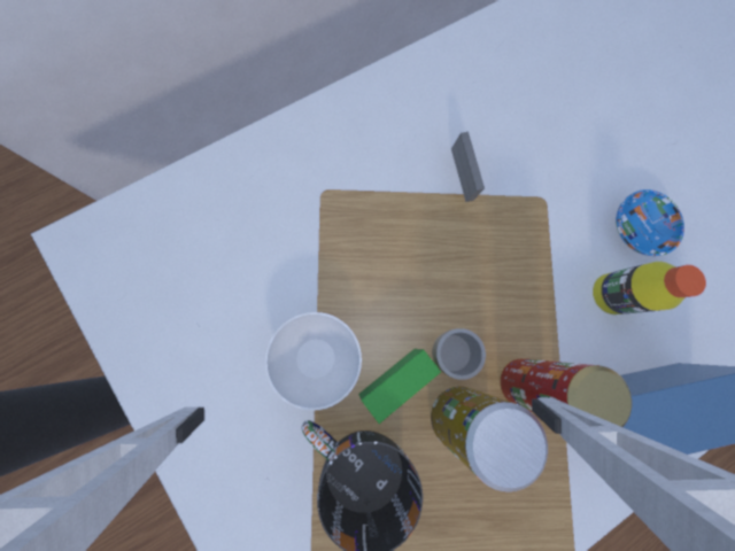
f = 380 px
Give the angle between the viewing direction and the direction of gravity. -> 11 degrees.
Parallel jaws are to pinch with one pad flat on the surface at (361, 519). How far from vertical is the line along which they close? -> 81 degrees.
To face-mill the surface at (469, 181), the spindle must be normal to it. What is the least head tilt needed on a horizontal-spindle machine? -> 2 degrees.
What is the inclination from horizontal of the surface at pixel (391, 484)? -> 1 degree.
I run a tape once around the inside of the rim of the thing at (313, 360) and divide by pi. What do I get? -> 0.090 m.
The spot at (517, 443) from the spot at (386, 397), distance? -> 0.121 m.
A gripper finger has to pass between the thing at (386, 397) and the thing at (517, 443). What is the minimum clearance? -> 0.027 m.
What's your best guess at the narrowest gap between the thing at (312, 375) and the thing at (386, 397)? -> 0.012 m.
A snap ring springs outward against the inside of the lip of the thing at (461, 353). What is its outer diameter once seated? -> 0.044 m.
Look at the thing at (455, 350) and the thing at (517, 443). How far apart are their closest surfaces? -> 0.010 m.
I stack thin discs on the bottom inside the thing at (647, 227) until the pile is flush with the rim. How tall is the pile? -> 0.019 m.
